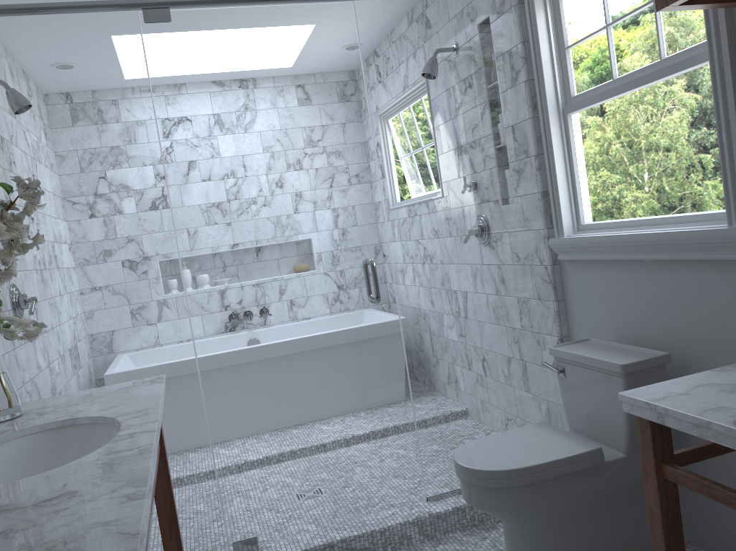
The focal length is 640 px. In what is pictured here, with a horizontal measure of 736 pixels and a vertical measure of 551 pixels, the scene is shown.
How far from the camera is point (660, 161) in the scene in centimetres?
1303

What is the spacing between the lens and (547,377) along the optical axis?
5.26 metres

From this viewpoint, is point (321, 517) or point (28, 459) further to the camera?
point (321, 517)

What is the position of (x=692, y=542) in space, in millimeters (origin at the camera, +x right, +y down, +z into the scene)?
(1163, 959, 2300)

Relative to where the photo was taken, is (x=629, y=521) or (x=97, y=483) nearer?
(x=97, y=483)

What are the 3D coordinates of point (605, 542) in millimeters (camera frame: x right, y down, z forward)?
(814, 917, 2197)

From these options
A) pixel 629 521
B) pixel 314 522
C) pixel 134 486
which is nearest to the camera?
pixel 134 486

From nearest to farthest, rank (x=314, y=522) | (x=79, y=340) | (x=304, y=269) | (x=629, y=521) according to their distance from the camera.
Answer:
(x=629, y=521) < (x=314, y=522) < (x=79, y=340) < (x=304, y=269)

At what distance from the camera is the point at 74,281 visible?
6260 millimetres

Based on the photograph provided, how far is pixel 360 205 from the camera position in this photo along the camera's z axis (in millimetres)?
7082

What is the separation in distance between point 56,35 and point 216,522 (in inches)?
195

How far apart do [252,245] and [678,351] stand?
498cm

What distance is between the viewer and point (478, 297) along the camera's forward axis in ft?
18.6

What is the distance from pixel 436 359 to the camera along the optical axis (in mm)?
6051

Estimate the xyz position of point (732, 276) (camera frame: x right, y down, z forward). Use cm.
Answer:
(110, 0, 194)

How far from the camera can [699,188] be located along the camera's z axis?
12566 millimetres

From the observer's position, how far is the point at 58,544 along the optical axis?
973mm

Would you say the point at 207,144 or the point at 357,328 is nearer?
the point at 357,328

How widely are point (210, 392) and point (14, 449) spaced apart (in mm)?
3715

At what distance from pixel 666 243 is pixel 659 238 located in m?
0.03

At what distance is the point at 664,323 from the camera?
225 centimetres

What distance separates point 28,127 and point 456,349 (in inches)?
184

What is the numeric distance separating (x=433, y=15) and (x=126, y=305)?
4399 mm
